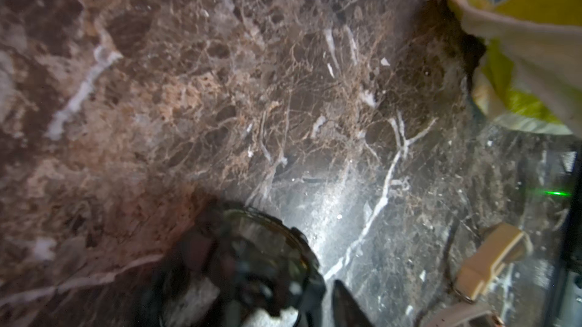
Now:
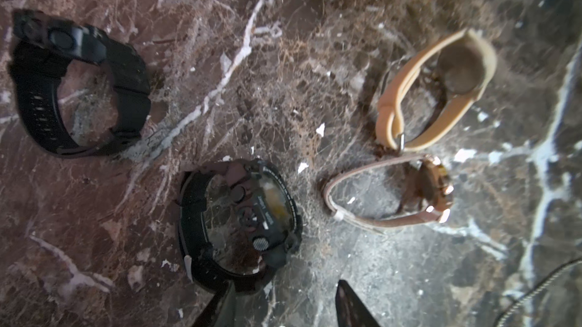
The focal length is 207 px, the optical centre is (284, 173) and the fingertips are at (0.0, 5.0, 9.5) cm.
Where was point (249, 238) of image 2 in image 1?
out of view
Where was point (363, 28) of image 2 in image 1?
[452, 191]
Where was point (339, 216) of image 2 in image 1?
out of view
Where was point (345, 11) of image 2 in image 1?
[445, 175]
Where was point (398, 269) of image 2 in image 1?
out of view
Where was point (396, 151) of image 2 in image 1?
[472, 301]
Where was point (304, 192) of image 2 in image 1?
out of view
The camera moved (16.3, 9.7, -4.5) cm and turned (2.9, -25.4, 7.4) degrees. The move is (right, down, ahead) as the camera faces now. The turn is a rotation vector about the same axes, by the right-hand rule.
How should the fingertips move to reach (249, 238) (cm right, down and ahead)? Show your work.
Match in image 1: out of view, so can't triangulate
Depth ≈ 10.0 cm
Right of the camera ≈ -1.7 cm
Down from the camera ≈ 2.9 cm
From the fingertips = (right, down, depth) - fingertips = (-1.7, 2.9, 10.0) - (0.0, 5.0, 9.5) = (-1.7, -2.1, 0.5) cm
Between the fingers? maybe
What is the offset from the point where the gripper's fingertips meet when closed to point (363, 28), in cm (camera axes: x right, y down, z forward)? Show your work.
Match in image 1: (452, 191)
Lens distortion: small
Without the rotation = (452, 191) rotated by (-2.9, 25.4, -7.4) degrees = (722, 172)
Shift in x = 722 - 363 = 359 px
Pixels from centre = 722 - 284 = 438 px
Depth = (focal length * move right - pixels from centre * move ahead) / shift = (207 * 16.3 - 438 * (-4.5)) / 359 = (3374.1 - (-1971)) / 359 = 5345.1 / 359 = 14.9 cm
Right of the camera ≈ 5.8 cm
Down from the camera ≈ -9.8 cm
From the fingertips = (right, down, depth) - fingertips = (5.8, -9.8, 14.9) - (0.0, 5.0, 9.5) = (5.8, -14.8, 5.4) cm
Between the fingers? no
